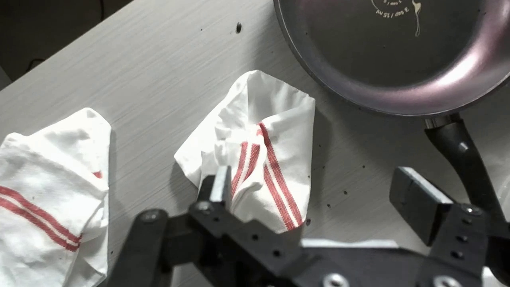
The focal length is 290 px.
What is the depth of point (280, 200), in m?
0.349
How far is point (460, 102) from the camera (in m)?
0.324
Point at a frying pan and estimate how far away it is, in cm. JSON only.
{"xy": [390, 64], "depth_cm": 36.5}
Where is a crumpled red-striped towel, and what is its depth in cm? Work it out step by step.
Position in the image: (287, 151)
Opposite edges: (213, 109), (310, 185)
Size in pixels = √((310 - 213)² + (185 - 109)²) = 123 px
Actual size ≈ 15.4 cm
Distance = focal length · actual size / size in pixels = 290 · 15.4 / 123 = 36.3 cm
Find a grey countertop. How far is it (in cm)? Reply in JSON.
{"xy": [131, 71], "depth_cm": 37.4}
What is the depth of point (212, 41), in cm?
37.1
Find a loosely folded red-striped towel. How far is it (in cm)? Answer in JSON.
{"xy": [40, 179], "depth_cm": 36.1}
